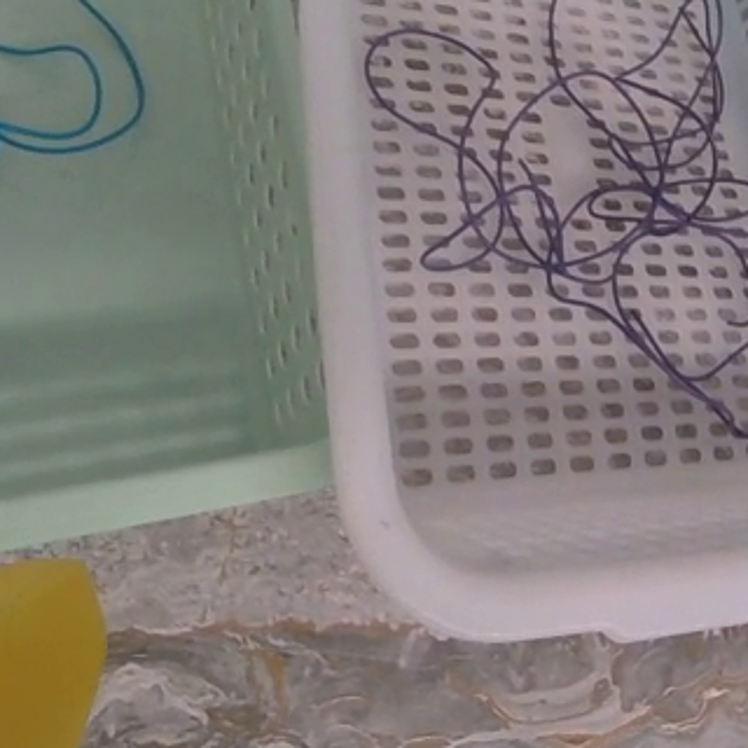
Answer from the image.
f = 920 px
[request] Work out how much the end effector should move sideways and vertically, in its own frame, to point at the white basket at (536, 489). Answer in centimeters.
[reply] right: 1.2 centimeters, then down: 13.9 centimeters
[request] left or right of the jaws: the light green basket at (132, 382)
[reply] left
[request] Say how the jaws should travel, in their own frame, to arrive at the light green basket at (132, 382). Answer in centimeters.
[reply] left: 11.6 centimeters, then down: 8.4 centimeters, then forward: 17.3 centimeters
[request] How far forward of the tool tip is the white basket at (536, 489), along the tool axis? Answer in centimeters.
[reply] approximately 19.0 centimeters
